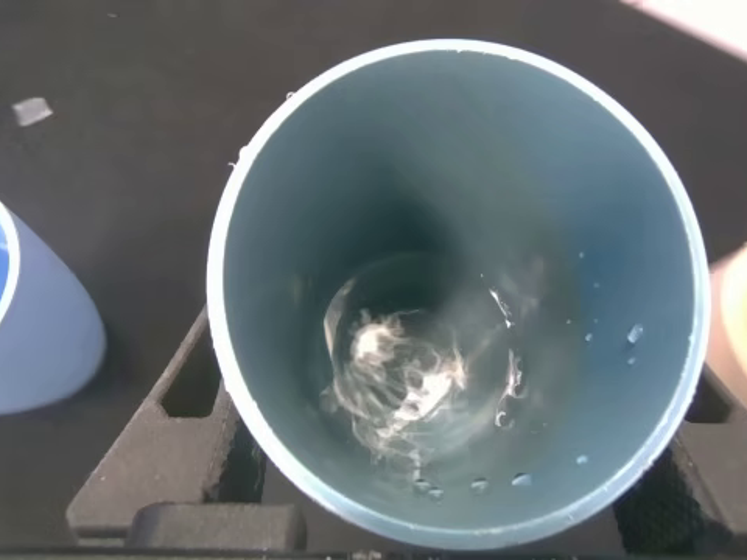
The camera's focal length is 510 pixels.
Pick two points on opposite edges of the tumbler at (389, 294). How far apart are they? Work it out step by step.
Actual span ~ 7.1 cm
Endpoints: (207, 294), (707, 294)
Apparent span = 707 - 207 = 500 px
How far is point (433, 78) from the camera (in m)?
0.09
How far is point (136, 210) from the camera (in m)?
0.27
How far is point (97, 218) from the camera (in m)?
0.27
